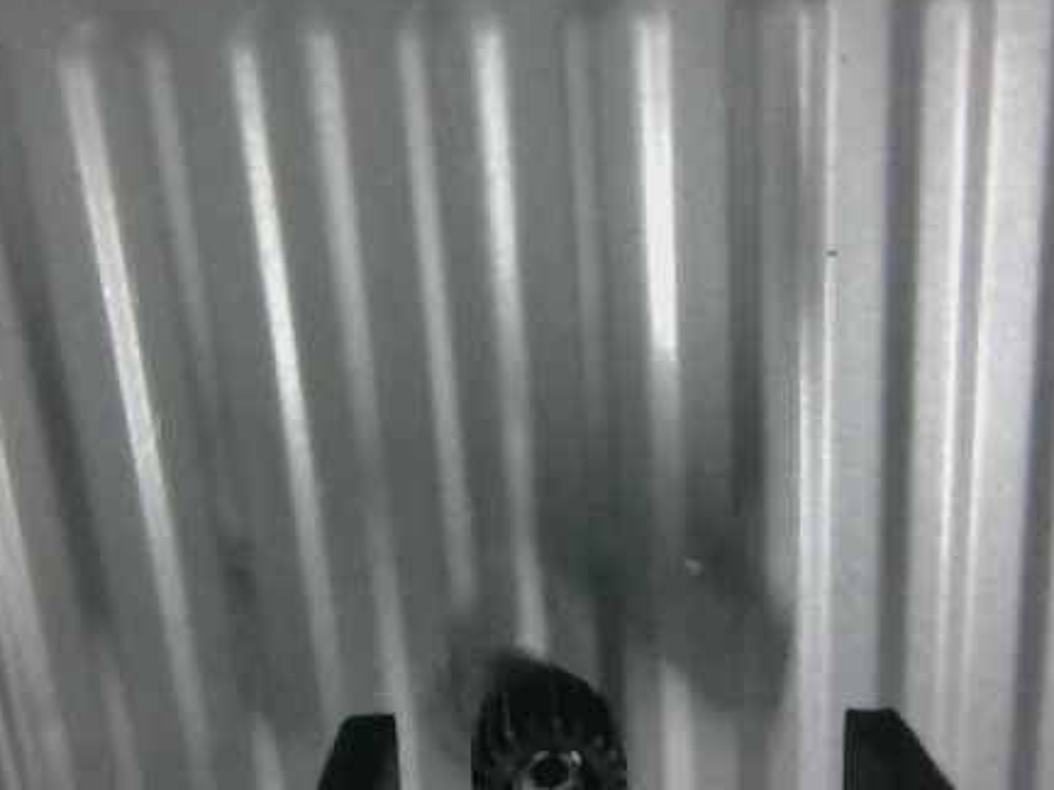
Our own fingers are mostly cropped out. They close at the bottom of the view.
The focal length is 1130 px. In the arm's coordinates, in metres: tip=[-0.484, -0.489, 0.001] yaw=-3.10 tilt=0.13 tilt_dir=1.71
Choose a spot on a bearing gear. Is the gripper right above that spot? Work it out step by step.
Bearing gear: at (550, 766)
Spot straight below the gripper: (620, 776)
Error right in the picture ~ -0.010 m
Error up in the picture ~ 0.002 m
Picture right, in the arm's axes = (cos(yaw), sin(yaw)) = (cos(-3.10), sin(-3.10)) = (-0.999, -0.042)
Picture up, in the arm's axes = (-sin(yaw), cos(yaw)) = (0.042, -0.999)
Move = error right * picture right + error up * picture up = -0.010 * (-0.999, -0.042) + 0.002 * (0.042, -0.999) = (0.010, -0.002) m
Target = tip + move = (-0.484, -0.489) + (0.010, -0.002) = (-0.474, -0.491) m
Distance to move = sqrt(0.010**2 + (-0.002)**2) = 0.010 m
Lined up (within 0.02 m)? 0.010 < 0.02, so yes
